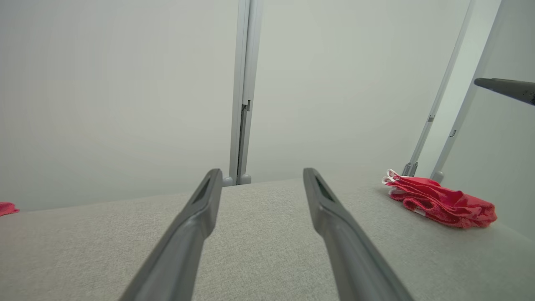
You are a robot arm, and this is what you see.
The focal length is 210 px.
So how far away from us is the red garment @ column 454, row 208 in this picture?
Around 0.335 m
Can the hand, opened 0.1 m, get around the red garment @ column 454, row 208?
Yes
